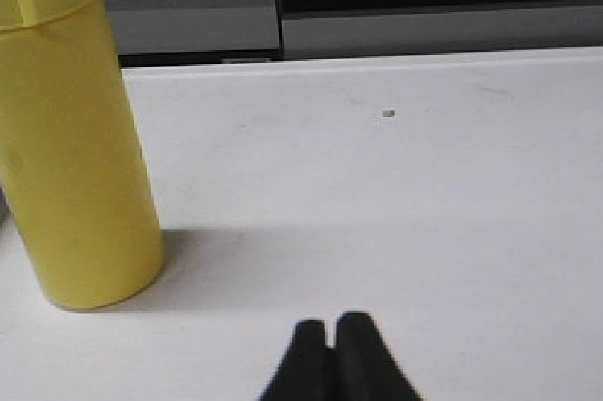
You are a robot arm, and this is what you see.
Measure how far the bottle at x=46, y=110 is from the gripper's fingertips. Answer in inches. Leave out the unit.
9

